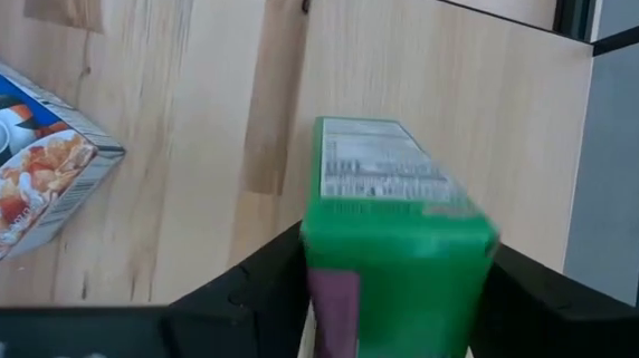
the green cereal box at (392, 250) separation from fingertips	4cm
